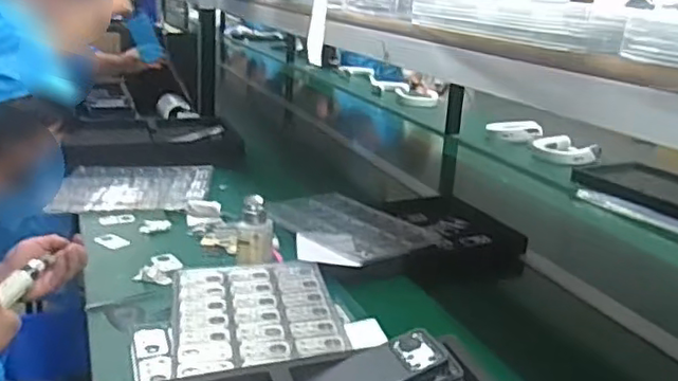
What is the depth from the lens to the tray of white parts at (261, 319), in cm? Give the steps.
Edges: (172, 350), (344, 321)
True size across the view: about 25.7 cm
Apparent size = sqrt((344 - 172)^2 + (350 - 321)^2) = 174 px
Focal length: about 640 px
Depth = focal length * true size / apparent size = 640 * 25.7 / 174 = 94.5 cm
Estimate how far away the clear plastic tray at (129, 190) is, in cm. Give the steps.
Edges: (58, 190), (209, 189)
True size across the view: about 35.2 cm
Apparent size = sqrt((209 - 58)^2 + (190 - 189)^2) = 151 px
Depth = focal length * true size / apparent size = 640 * 35.2 / 151 = 149.2 cm
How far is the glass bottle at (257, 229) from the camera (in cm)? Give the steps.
Edges: (253, 194), (255, 264)
True size across the view: about 12.4 cm
Apparent size = sqrt((255 - 253)^2 + (264 - 194)^2) = 70 px
Depth = focal length * true size / apparent size = 640 * 12.4 / 70 = 113.4 cm
